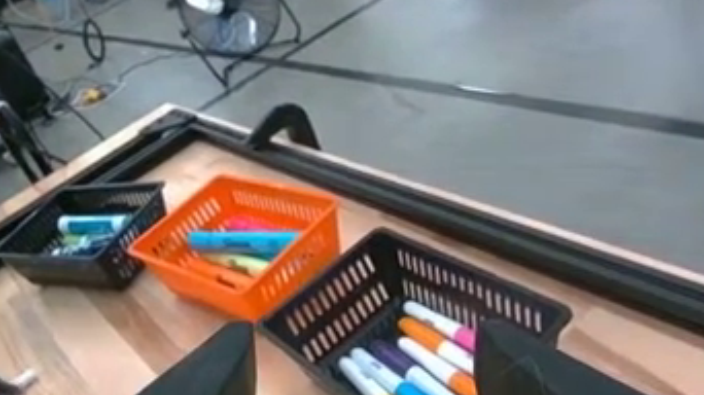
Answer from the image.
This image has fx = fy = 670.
Taking depth into account, the point at column 579, row 264 and the point at column 558, row 180 are 1.61 meters apart.
Measured from the camera, the closer of the point at column 289, row 33 and the point at column 653, row 48 is the point at column 653, row 48.
Looking at the point at column 558, row 180 and the point at column 161, row 315, what sits nearer the lens is the point at column 161, row 315.
The estimated distance from the point at column 653, row 48 to the point at column 289, row 33 is 1.95 meters.
The estimated distance from the point at column 328, row 332 to the point at column 667, row 270 is 0.21 meters.
